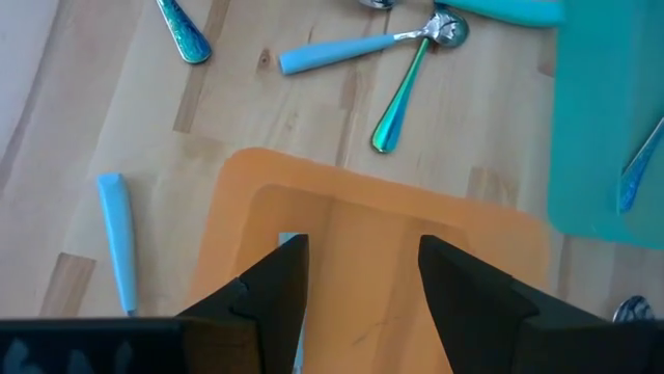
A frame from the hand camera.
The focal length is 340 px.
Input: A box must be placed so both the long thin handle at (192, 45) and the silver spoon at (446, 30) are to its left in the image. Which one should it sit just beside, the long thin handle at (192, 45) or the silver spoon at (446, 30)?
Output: the silver spoon
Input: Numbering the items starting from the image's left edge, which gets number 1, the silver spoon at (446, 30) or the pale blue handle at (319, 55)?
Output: the pale blue handle
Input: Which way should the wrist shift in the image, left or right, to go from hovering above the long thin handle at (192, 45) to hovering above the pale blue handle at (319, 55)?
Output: right
